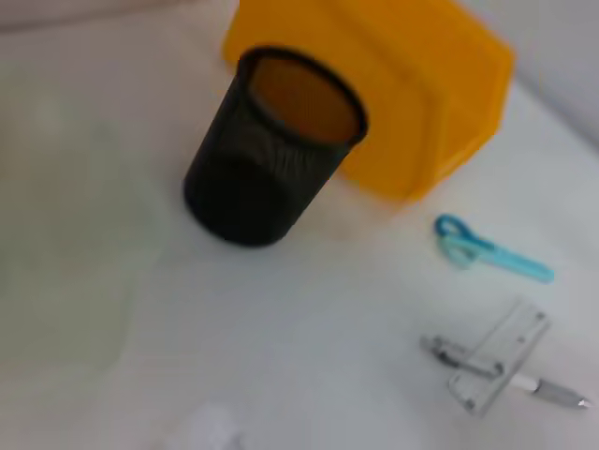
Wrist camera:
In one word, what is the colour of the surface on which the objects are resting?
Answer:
White
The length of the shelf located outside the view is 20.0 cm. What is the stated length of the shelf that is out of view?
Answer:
The stated length of the shelf is 20.0 cm.
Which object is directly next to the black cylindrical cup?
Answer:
A yellow-orange container is directly next to the black cup.
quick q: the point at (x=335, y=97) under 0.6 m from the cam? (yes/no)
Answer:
Yes
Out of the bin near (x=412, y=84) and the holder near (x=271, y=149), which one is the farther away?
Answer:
The bin
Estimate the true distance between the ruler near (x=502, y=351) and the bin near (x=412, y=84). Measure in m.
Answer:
0.200 m
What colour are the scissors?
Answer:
The scissors are blue and teal.
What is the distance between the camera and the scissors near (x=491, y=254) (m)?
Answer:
0.477 m
